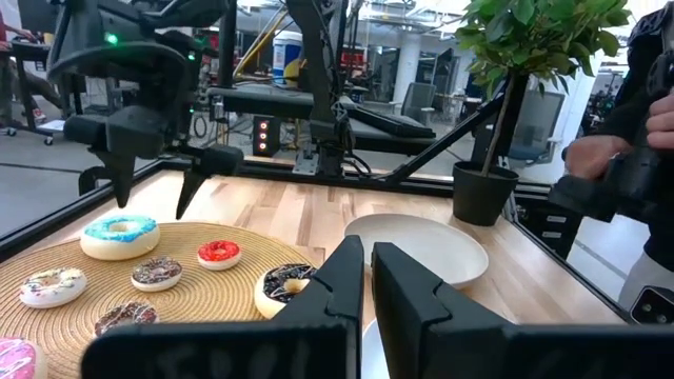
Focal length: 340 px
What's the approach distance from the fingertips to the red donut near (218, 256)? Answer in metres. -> approximately 0.28 m
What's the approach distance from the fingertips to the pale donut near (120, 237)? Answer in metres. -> approximately 0.28 m
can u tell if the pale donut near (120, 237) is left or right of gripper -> left
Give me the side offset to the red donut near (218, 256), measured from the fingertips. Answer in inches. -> 6 in left
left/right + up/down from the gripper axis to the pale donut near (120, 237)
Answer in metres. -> 0.29 m left / 0.14 m down
